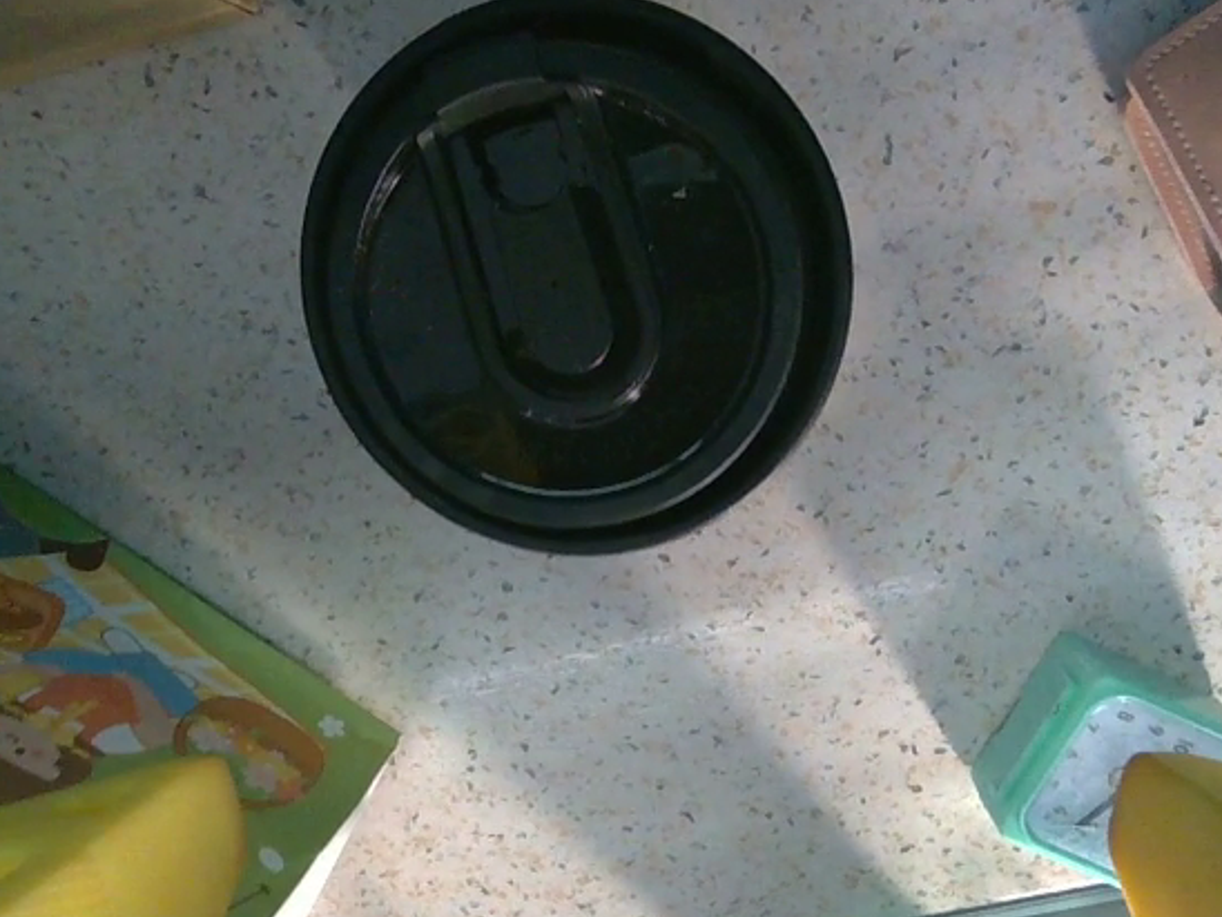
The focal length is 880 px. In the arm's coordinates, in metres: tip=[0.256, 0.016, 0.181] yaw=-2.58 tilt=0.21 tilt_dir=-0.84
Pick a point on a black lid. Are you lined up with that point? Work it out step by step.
Black lid: pixel (576, 246)
Where the gripper would land: (692, 451)
Gap right in the image ≈ -0.015 m
Gap up in the image ≈ 0.058 m
Image right, in the arm's axes = (cos(yaw), sin(yaw)) = (cos(-2.58), sin(-2.58)) = (-0.846, -0.533)
Image up, in the arm's axes = (-sin(yaw), cos(yaw)) = (0.533, -0.846)
Move = gap right × image right + gap up × image up = -0.015 × (-0.846, -0.533) + 0.058 × (0.533, -0.846) = (0.044, -0.041) m
Goal = tip + move = (0.256, 0.016) + (0.044, -0.041) = (0.300, -0.025) m
Distance to move = √(0.044² + (-0.041)²) = 0.060 m
Lined up (within 0.02 m)? 0.060 ≥ 0.02, so no
